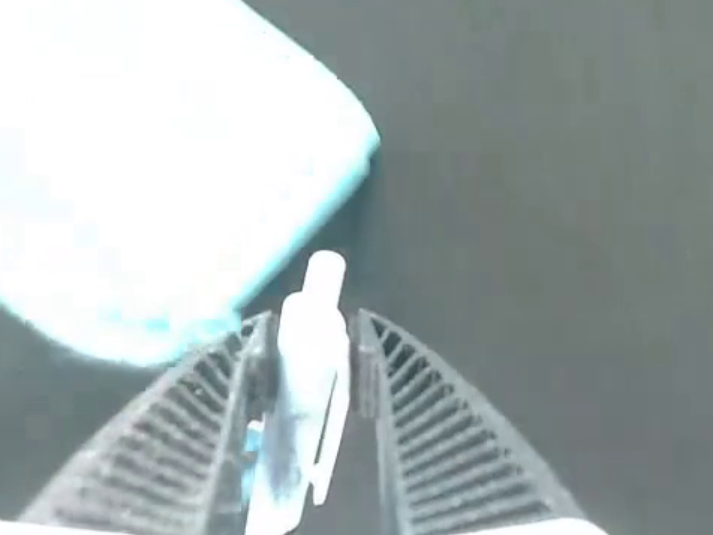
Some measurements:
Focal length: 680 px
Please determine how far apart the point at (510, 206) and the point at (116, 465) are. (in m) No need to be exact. about 0.27 meters
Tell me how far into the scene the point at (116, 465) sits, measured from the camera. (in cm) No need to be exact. about 9 centimeters
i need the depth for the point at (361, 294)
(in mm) about 313 millimeters
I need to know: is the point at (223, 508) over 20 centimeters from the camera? no
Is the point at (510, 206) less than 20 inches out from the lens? yes
